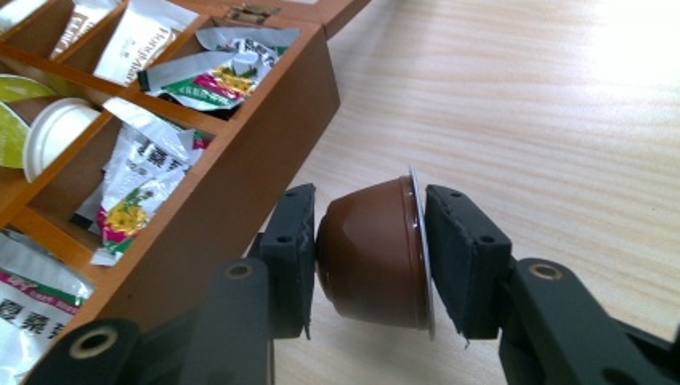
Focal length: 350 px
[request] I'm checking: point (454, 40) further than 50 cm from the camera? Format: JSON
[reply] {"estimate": false}
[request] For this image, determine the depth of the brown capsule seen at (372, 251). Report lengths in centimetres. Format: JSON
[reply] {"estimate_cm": 8.9}
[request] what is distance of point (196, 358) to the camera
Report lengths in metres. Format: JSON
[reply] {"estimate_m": 0.049}
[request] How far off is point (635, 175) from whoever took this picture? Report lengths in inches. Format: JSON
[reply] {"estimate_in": 5.8}
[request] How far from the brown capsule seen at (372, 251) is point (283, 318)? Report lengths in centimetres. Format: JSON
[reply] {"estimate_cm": 2.7}
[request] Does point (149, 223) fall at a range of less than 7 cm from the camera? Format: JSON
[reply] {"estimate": false}
